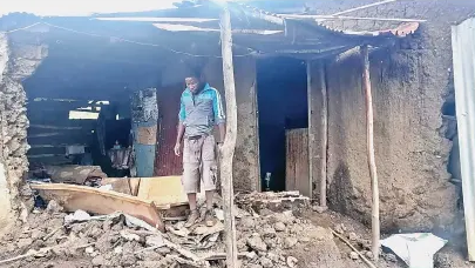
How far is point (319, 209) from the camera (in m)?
6.668
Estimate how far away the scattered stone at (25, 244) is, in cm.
498.4
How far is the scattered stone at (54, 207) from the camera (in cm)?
551.4
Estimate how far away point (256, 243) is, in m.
5.184
